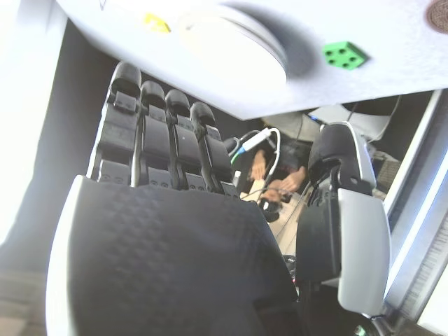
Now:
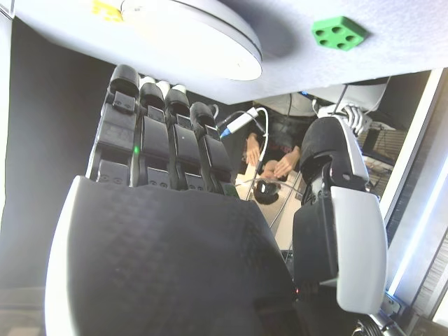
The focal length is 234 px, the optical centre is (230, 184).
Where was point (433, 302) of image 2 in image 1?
[418, 306]
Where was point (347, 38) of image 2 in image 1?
[350, 59]
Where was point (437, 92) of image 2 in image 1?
[431, 120]
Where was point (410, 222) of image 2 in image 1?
[401, 232]
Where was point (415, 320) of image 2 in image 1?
[401, 322]
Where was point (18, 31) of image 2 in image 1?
[69, 33]
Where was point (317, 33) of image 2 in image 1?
[327, 53]
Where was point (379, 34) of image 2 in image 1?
[376, 58]
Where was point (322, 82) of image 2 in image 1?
[330, 99]
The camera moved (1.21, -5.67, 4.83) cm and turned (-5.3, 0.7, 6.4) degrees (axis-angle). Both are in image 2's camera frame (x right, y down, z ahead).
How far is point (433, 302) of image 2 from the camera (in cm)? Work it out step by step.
Match in image 1: (418, 306)
Lens distortion: too large to triangulate
Estimated depth ≈ 37.3 cm
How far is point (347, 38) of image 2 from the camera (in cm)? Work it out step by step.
Match in image 1: (350, 59)
Lens distortion: small
Corrected for the turn = (350, 59) rotated by (5.3, -0.7, -6.4) degrees = (337, 17)
Parallax in y = 17 − 38 = -21 px
Pixels from centre = 17 − 184 = -167 px
Depth = (focal length × move down − pixels from centre × move ahead) ÷ parallax = (234 × (-5.67) − (-167) × 4.83) ÷ (-21) = (-1326.78 − (-806.61)) ÷ (-21) = -520.17 ÷ (-21) = 24.8 cm
